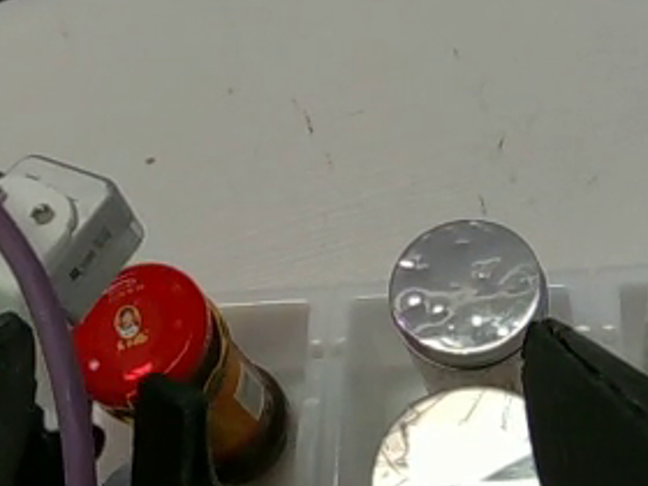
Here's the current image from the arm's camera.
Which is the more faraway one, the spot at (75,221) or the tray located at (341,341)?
The tray located at (341,341).
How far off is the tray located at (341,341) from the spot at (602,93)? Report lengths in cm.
My estimate is 24.3 centimetres.
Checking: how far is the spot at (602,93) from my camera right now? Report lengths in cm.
54.5 centimetres from the camera.
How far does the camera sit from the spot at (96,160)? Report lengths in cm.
62.6 centimetres, roughly.
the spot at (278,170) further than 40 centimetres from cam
Yes.
